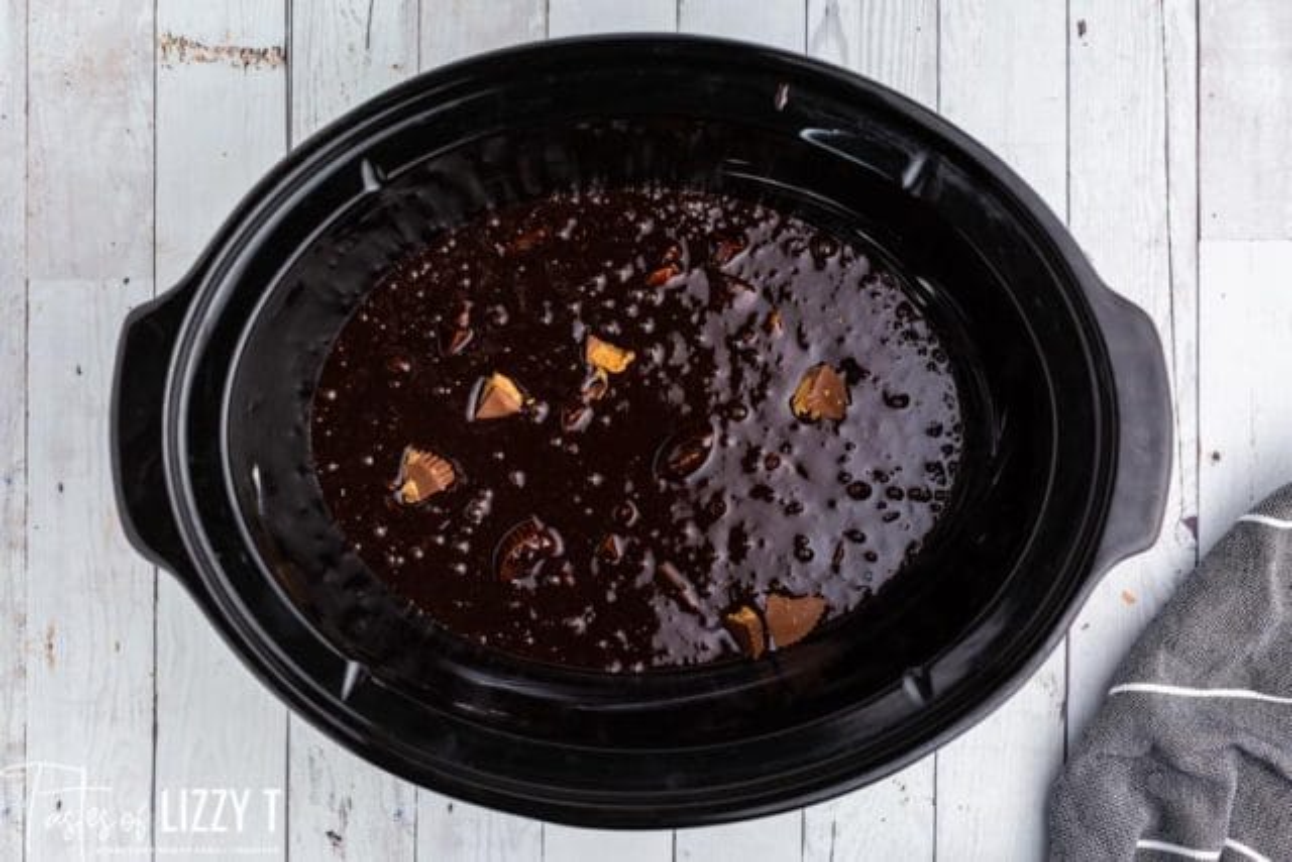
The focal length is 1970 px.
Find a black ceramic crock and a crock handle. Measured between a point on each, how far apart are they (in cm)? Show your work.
Black ceramic crock: at (655, 723), depth ≈ 75.6 cm
Crock handle: at (148, 428), depth ≈ 69.0 cm
Offset in the image plane ≈ 21.1 cm
Depth offset = 75.6 − 69.0 = 6.6 cm
Straight-line distance = √(offset in the image plane² + depth offset²) = √(21.1² + 6.6²) = 22.1 cm
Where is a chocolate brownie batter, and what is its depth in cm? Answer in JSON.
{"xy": [638, 426], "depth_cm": 76.1}
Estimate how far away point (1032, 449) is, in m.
0.734
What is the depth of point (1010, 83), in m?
0.767
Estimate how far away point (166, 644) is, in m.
0.772
